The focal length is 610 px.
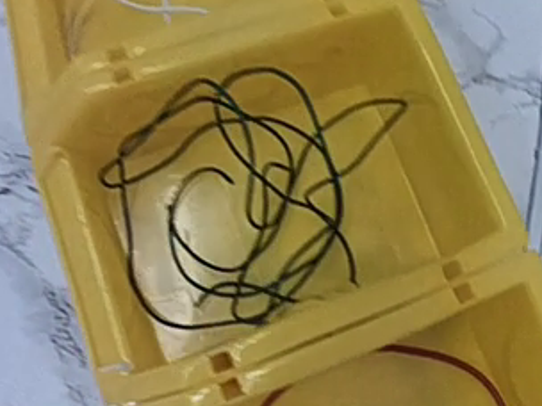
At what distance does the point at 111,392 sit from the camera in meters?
0.237

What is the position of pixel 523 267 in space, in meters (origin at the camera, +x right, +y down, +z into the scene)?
(0.093, 0.025, 0.215)

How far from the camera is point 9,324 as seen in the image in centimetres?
28.2

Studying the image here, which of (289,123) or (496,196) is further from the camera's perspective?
(289,123)

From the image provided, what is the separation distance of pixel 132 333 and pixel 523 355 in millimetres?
162

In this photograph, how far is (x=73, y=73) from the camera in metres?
0.228

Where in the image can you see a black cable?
(254, 196)

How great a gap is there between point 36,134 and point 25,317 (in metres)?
0.091

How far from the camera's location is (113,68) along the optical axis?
0.227 metres

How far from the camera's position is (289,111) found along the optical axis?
30.4 cm

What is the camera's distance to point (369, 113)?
0.306m

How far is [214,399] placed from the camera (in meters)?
0.201

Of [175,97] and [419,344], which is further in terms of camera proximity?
[419,344]

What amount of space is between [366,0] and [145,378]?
17.0 centimetres

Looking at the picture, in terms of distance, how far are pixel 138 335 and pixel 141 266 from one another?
0.133 feet

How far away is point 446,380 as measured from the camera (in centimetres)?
28.0

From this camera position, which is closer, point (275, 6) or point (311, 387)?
point (275, 6)

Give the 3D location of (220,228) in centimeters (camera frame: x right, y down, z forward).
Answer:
(-2.4, 1.2, 29.1)
